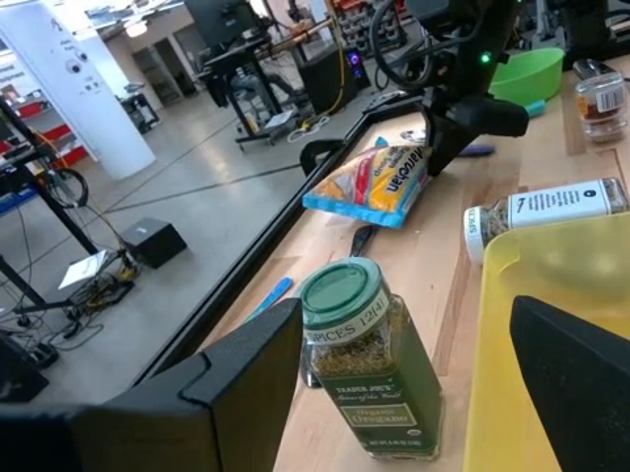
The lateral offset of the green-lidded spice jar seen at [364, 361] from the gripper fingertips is 0.5 in left.
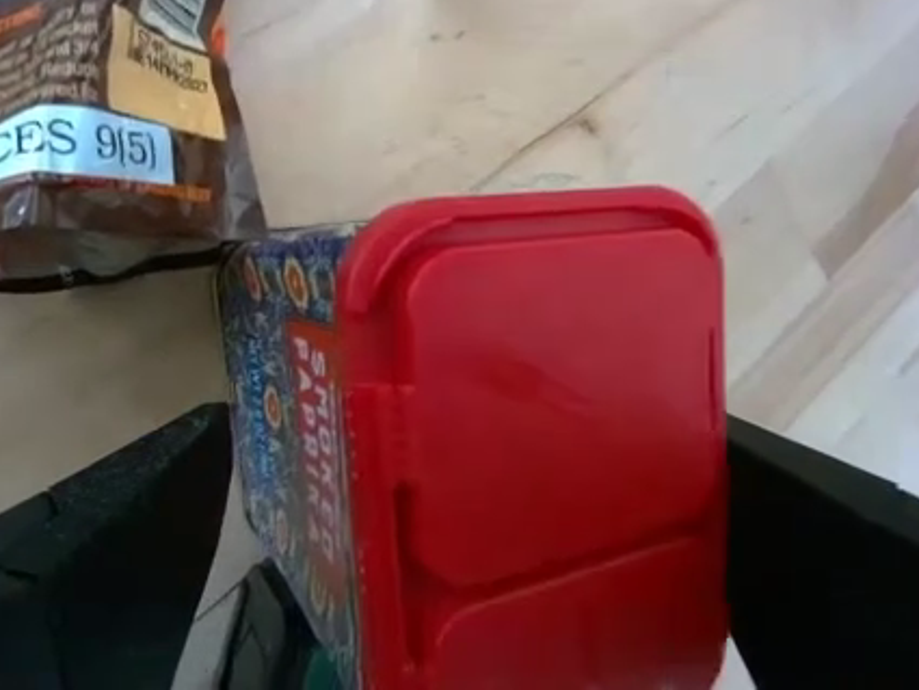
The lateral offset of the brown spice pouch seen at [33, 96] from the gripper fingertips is 2.3 in left.
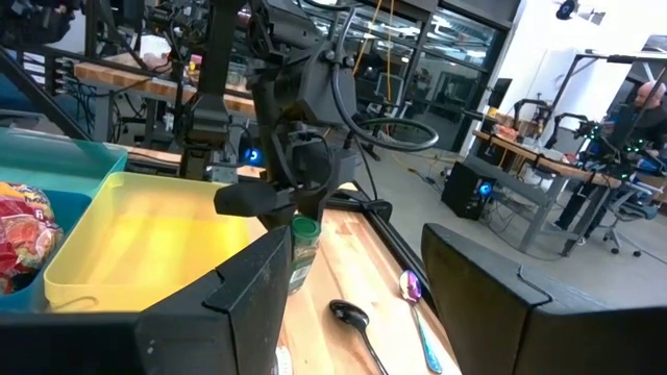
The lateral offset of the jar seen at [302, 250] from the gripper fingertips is 1.8 in left.
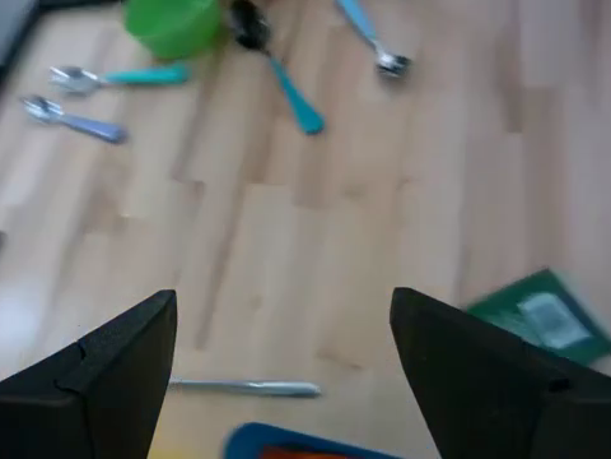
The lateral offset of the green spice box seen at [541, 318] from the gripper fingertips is 6.5 in right.
